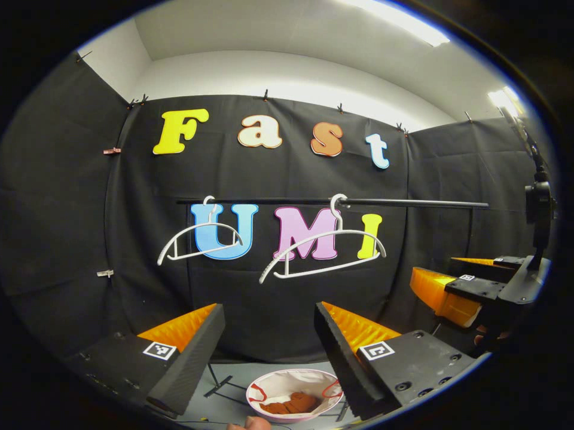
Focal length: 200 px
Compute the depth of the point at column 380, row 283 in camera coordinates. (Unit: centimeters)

112.3

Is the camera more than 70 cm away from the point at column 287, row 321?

yes

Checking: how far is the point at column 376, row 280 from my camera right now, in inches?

43.8

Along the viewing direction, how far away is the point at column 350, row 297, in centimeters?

105.7

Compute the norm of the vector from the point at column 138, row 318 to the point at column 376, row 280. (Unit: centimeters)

154.3

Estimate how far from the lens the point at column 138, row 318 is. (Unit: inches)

28.0

